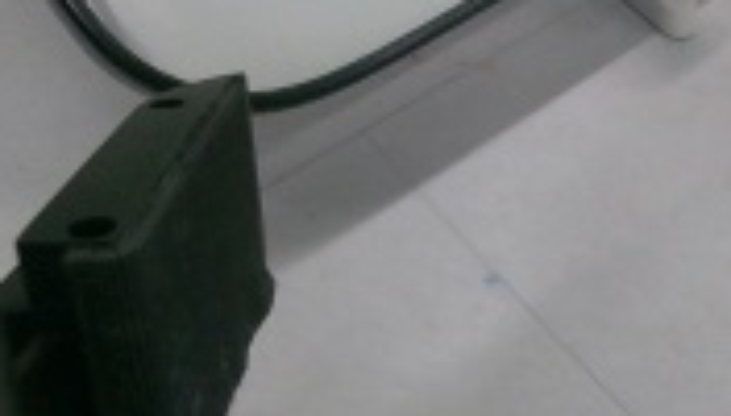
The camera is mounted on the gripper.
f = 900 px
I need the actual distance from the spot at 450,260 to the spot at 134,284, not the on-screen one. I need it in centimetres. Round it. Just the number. 10
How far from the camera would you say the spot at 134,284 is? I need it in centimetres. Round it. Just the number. 8
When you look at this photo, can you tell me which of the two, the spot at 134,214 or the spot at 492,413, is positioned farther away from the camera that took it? spot at 492,413
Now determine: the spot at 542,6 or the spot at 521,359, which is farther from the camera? spot at 542,6
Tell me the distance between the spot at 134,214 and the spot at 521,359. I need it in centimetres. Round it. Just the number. 9
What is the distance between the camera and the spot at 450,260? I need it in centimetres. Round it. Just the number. 17
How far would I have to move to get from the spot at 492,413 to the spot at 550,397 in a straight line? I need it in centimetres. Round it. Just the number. 1
